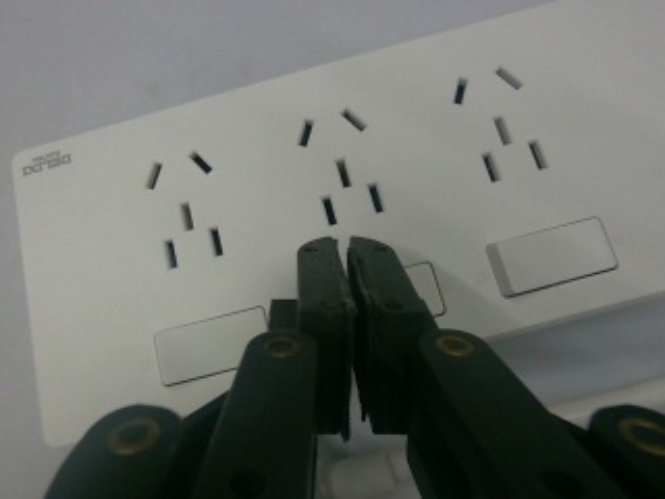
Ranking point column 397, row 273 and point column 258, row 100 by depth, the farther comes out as point column 258, row 100.
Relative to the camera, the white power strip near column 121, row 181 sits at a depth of 4.9 inches.
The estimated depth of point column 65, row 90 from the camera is 6.2 inches.
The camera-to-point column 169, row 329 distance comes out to 4.6 inches.
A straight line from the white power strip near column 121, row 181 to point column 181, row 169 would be 0.7 inches long.
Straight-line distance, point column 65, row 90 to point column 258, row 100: 3.3 inches.
